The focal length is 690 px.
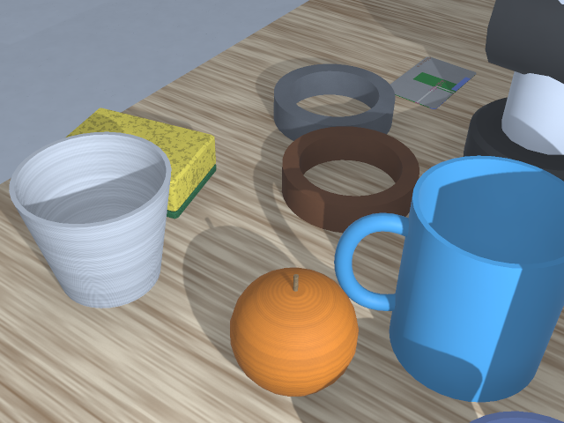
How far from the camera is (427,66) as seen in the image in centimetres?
67.0

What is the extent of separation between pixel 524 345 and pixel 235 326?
5.83 inches

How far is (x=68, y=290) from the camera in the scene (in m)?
0.421

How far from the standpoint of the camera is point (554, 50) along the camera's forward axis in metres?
0.444

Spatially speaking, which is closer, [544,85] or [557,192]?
[557,192]

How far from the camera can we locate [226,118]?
59.4cm

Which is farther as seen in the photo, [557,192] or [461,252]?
[557,192]

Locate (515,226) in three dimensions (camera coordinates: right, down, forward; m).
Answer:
(0.135, 0.009, 0.396)

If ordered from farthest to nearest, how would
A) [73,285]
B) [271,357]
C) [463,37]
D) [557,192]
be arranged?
[463,37] → [73,285] → [557,192] → [271,357]

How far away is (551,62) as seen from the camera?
1.481 ft

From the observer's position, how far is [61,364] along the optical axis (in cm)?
39.2

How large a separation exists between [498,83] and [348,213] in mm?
268

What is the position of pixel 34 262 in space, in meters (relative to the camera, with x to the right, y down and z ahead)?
(-0.164, 0.034, 0.455)

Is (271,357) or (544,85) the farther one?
(544,85)

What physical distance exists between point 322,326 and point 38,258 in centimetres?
21.8

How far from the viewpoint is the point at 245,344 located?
0.349 meters

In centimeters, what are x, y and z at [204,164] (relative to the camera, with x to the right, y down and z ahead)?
(-5.7, -3.5, 51.1)

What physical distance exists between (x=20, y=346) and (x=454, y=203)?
0.265m

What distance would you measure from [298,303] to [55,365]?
15.0 centimetres

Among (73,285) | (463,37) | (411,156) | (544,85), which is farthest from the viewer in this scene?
(463,37)

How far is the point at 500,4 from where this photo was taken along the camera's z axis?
1.494 ft

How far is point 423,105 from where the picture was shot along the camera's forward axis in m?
0.615

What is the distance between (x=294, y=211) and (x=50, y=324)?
183 mm
